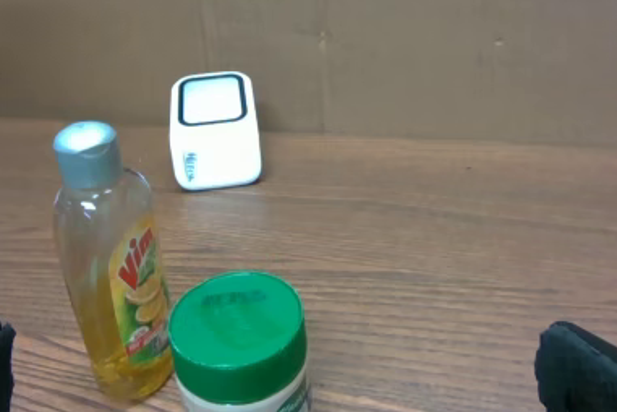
Q1. How far to go forward till I'm level with the bottle at <106, 234> in cm? No need to be exact. Answer in a sentence.
A1. Looking down the gripper's axis, the fingertips are behind the bottle at <106, 234> by 16 centimeters.

Q2. gripper pushed 30 centimeters where it points... still short of the green-lidded container at <238, 317>?
A2. No.

Q3. How far do I need to slide sideways to line up with the bottle at <106, 234> in cm? No need to be exact. Answer in a sentence.
A3. The left-right offset of the bottle at <106, 234> with respect to the end effector is 9 centimeters to the left.

